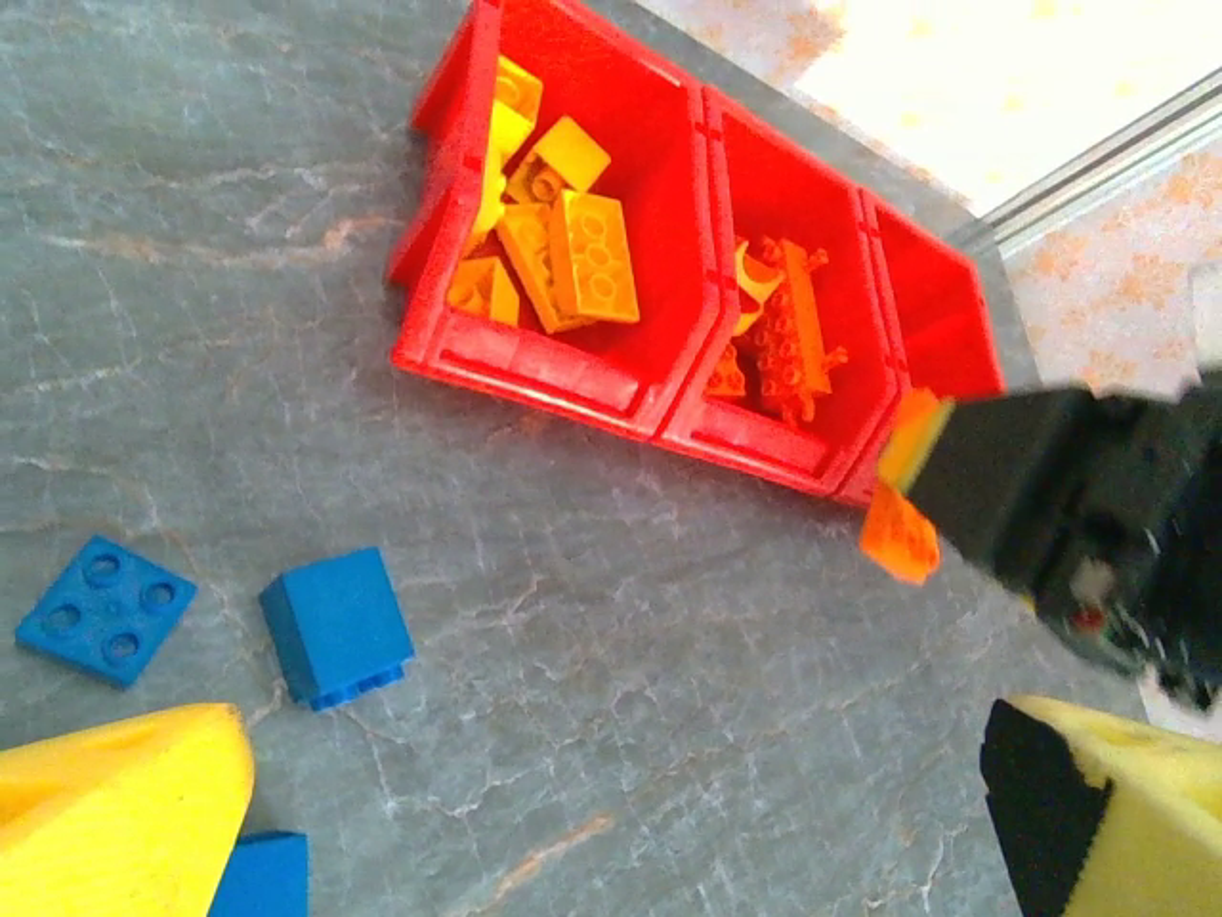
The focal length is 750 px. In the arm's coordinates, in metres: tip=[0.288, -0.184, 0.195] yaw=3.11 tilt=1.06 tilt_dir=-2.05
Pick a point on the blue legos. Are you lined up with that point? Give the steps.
Blue legos: at (338, 625)
Spot straight below the gripper: (250, 789)
Offset right in the image: about 0.010 m
Offset up in the image: about 0.046 m
Image right, in the arm's axes = (cos(yaw), sin(yaw)) = (cos(3.11), sin(3.11)) = (-1.000, 0.032)
Image up, in the arm's axes = (-sin(yaw), cos(yaw)) = (-0.032, -1.000)
Move = offset right * image right + offset up * image up = 0.010 * (-1.000, 0.032) + 0.046 * (-0.032, -1.000) = (-0.011, -0.046) m
New position = tip + move = (0.288, -0.184) + (-0.011, -0.046) = (0.277, -0.230) m
Distance to move = sqrt((-0.011)^2 + (-0.046)^2) = 0.047 m
Lined up (within 0.02 m)? 0.047 >= 0.02, so no
